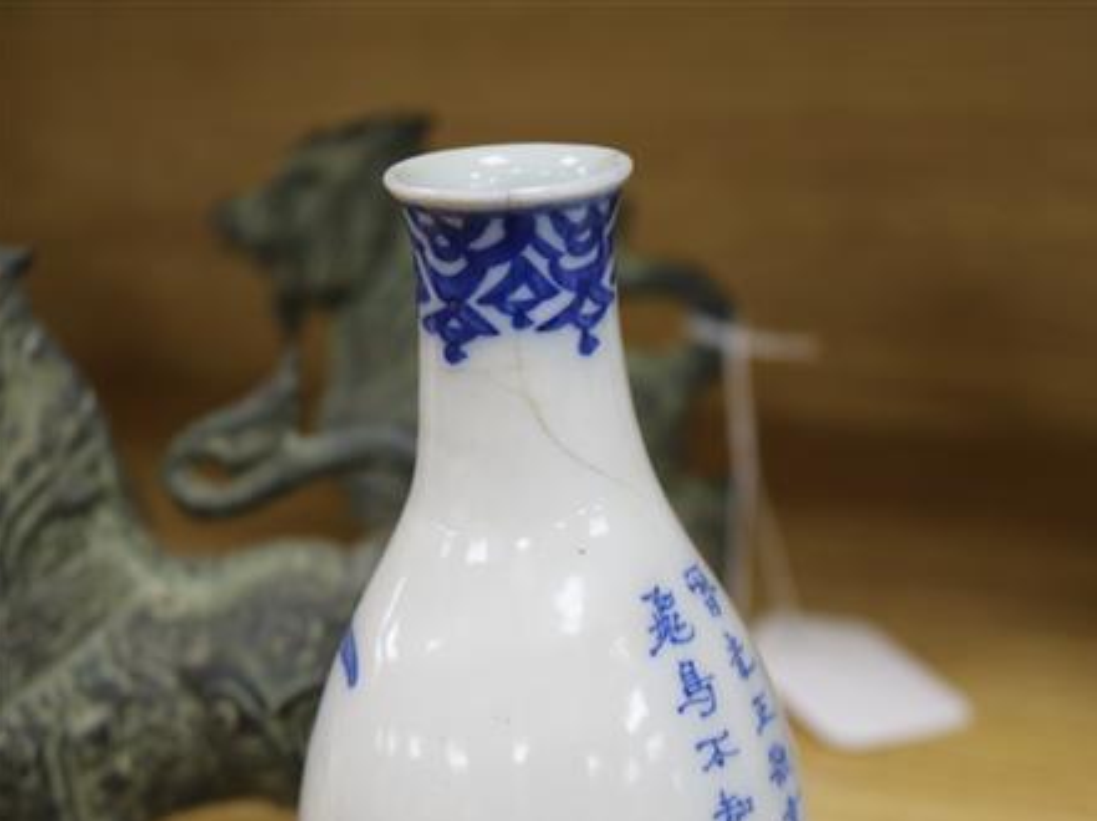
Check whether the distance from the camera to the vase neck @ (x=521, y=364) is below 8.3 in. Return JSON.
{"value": false}
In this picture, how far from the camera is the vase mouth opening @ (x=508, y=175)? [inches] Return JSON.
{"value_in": 20.2}
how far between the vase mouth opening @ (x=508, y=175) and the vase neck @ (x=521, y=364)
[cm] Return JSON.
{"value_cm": 3.2}
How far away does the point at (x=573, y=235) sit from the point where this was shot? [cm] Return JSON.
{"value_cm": 50.3}
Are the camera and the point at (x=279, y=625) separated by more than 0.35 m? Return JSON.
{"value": true}
